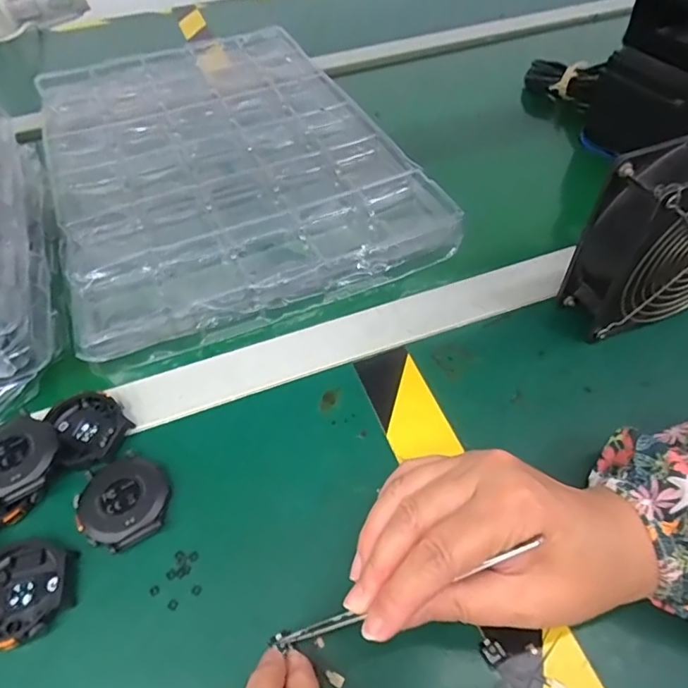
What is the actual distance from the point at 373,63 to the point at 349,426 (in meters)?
0.615

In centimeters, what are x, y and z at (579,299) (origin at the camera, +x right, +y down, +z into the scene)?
(16.7, -3.2, 36.1)

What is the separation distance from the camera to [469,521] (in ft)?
0.643

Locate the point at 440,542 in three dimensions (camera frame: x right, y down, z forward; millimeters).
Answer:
(37, 76, 196)

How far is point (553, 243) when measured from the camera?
65.6 centimetres

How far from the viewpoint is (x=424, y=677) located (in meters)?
0.234

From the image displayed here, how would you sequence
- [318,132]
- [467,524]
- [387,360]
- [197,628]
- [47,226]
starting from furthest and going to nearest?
[318,132]
[47,226]
[387,360]
[197,628]
[467,524]

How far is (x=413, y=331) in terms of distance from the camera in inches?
14.34

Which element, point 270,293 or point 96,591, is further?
point 270,293

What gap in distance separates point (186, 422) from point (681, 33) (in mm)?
581

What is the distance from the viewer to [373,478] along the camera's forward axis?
0.970 ft

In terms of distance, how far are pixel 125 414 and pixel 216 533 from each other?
10.4 cm

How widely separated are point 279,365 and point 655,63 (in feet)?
1.442

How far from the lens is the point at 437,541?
0.643 feet

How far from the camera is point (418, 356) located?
1.147ft

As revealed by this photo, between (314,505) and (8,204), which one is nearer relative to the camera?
(314,505)

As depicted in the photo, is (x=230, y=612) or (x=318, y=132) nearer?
(x=230, y=612)

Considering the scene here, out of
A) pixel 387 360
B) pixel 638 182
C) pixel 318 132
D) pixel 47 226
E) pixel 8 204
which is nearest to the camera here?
pixel 638 182

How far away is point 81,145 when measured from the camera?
52.3 centimetres

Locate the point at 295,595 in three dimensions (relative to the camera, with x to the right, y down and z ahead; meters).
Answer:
(-0.025, 0.129, 0.261)

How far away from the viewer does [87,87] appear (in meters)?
0.601

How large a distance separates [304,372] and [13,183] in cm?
29.3

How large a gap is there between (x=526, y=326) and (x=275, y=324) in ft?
0.608
